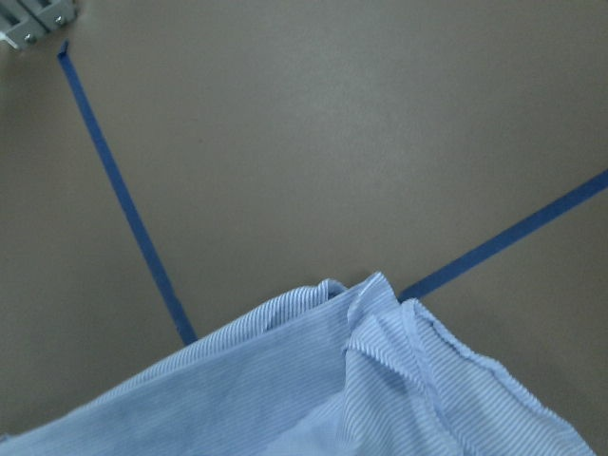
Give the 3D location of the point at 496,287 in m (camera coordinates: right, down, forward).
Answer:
(0.120, 0.038, 0.276)

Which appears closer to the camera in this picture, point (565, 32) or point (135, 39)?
point (565, 32)

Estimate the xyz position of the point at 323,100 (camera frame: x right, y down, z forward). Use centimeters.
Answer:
(1.4, -9.8, 34.0)

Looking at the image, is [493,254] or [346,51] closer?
[493,254]

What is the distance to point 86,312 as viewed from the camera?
0.318 m

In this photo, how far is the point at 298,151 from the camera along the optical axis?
330mm

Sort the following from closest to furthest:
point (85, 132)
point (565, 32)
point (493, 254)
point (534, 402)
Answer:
1. point (534, 402)
2. point (493, 254)
3. point (565, 32)
4. point (85, 132)

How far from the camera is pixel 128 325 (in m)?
0.309

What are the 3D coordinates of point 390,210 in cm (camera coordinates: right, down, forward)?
(5.9, -1.1, 30.3)

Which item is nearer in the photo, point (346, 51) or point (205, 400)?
point (205, 400)

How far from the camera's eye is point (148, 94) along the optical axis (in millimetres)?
371

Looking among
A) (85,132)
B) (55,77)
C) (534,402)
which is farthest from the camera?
(55,77)

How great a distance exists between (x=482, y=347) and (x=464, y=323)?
0.66 inches

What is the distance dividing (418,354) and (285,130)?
0.188 meters

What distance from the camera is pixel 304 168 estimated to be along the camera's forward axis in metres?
0.324

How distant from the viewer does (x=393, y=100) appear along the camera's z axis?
12.98 inches

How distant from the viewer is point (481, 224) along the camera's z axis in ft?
0.950

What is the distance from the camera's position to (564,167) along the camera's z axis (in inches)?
11.51

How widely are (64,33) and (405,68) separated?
1.032 feet

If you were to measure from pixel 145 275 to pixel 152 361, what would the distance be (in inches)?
2.41

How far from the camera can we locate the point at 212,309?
0.302 m

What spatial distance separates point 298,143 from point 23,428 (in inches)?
10.93

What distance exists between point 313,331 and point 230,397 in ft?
0.213
